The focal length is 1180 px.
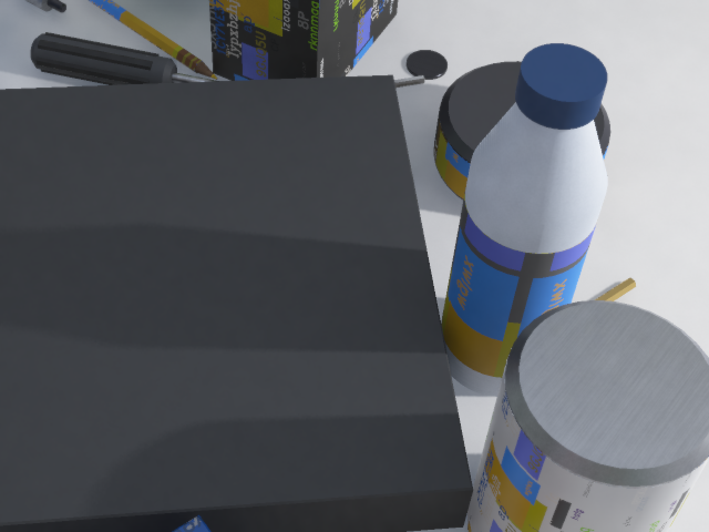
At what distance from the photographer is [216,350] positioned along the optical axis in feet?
1.598

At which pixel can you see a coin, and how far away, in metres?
(427,64), 0.651 metres

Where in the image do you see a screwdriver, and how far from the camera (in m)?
(103, 62), 0.616 m

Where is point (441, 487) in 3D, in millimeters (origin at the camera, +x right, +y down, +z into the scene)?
(33, 84, 453)

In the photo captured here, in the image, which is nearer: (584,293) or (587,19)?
(584,293)

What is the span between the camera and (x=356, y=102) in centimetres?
58.4

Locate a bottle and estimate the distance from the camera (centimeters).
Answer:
(526,213), 42.9 centimeters

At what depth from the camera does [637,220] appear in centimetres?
58.9

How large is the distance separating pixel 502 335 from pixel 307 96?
17.2cm

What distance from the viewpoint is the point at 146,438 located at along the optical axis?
460 millimetres

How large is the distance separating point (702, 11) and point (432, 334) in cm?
31.7

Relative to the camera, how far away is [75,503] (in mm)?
441

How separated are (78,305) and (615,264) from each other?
253 mm

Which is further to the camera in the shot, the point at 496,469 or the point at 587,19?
the point at 587,19

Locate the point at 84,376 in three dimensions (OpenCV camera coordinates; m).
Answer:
(-0.108, 0.044, 0.476)

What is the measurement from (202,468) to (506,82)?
0.260 metres

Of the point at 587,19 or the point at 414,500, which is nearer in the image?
the point at 414,500

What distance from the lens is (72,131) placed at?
0.562 metres

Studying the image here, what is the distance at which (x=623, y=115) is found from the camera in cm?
63.6

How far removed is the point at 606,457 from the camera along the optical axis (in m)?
0.376
